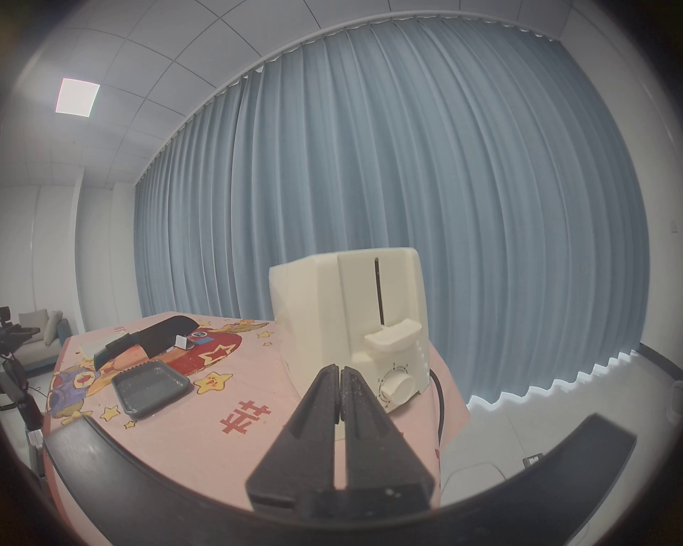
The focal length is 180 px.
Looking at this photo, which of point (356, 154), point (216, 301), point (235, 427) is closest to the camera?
point (235, 427)

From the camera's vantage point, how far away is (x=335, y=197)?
94.5 centimetres

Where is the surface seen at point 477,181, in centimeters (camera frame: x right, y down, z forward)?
(66.7, -44.7, 71.8)

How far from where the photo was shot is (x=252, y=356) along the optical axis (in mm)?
305

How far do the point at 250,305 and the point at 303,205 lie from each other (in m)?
0.755

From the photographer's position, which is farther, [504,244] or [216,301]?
[216,301]

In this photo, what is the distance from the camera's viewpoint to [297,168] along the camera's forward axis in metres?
1.006

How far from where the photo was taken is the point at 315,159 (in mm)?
969

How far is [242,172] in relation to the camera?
113.4 cm

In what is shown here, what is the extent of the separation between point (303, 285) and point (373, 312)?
2.32 inches

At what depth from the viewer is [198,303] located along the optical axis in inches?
57.15

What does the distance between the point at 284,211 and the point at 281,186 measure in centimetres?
16.3

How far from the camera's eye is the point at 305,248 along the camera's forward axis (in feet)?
3.403

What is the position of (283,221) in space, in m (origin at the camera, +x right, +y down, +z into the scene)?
(-0.339, -0.304, 1.042)

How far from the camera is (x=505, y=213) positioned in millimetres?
675

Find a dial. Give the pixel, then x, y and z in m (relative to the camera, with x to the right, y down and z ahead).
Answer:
(397, 387), at (0.046, 0.094, 0.132)

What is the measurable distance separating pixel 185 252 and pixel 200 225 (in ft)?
1.263

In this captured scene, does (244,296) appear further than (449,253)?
Yes
